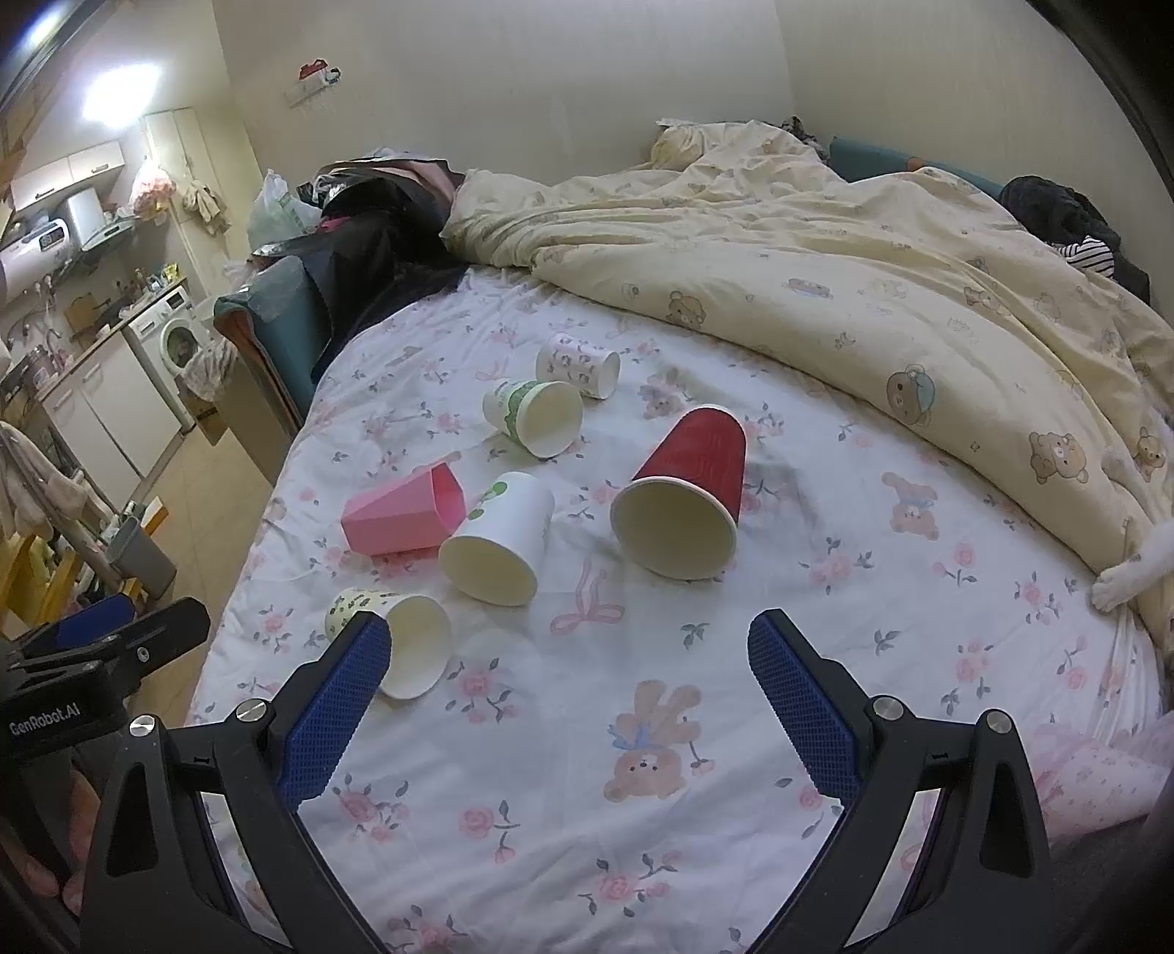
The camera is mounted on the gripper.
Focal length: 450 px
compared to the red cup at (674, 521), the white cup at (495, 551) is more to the left in this shot.
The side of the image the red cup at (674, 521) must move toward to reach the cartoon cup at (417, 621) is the left.
